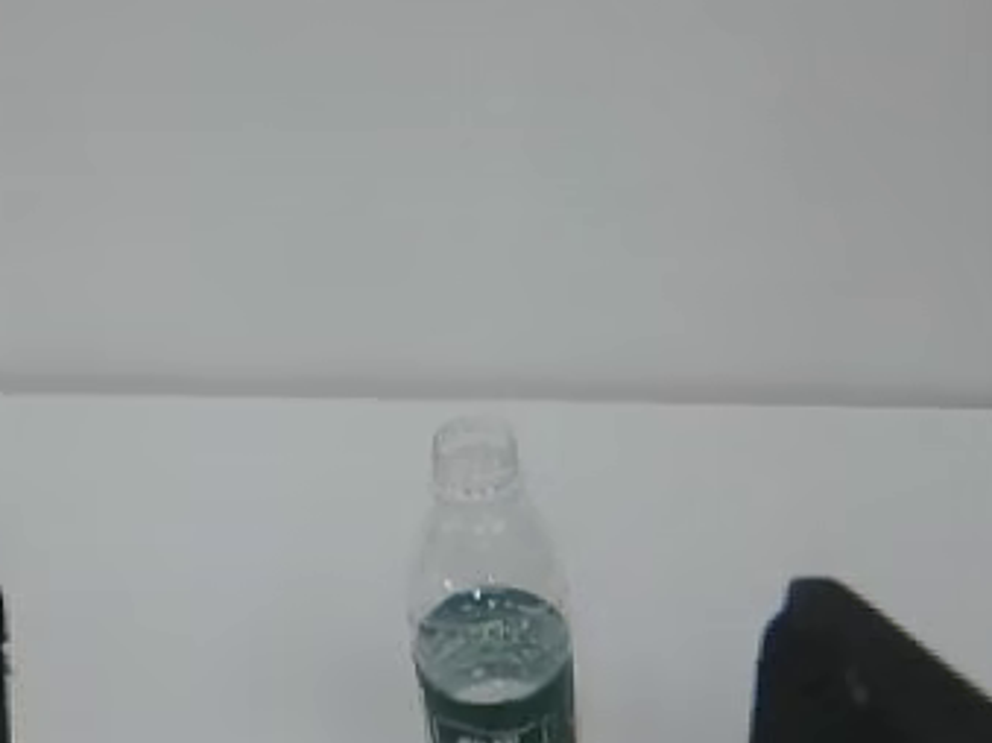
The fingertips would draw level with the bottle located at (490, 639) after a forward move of 12 inches.
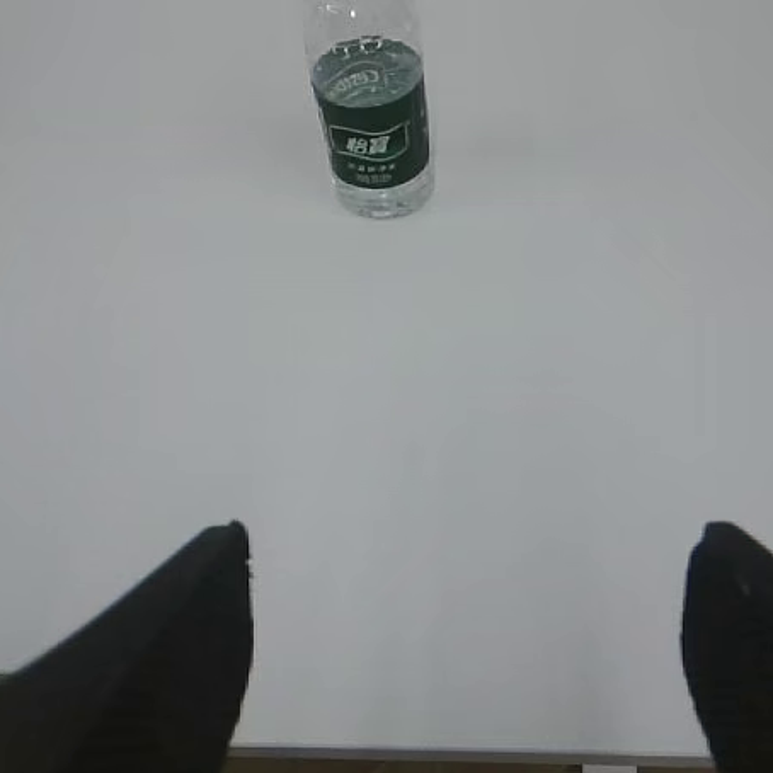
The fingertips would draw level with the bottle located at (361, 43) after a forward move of 13 inches.
